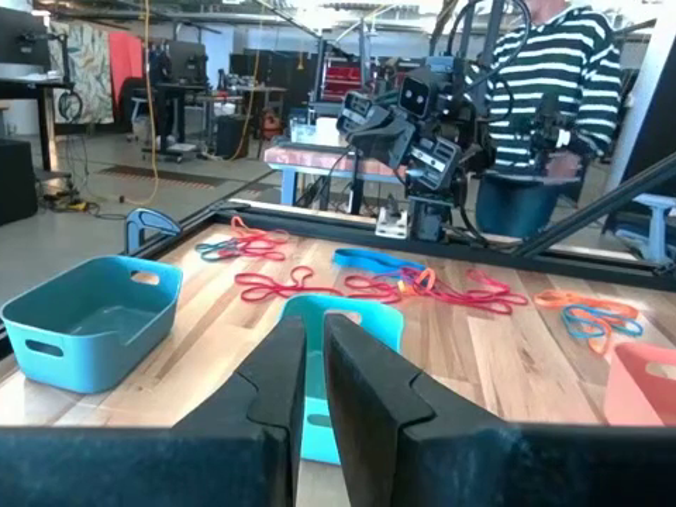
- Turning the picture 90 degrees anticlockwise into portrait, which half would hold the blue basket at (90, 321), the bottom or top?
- bottom
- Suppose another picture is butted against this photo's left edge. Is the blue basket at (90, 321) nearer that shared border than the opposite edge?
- yes
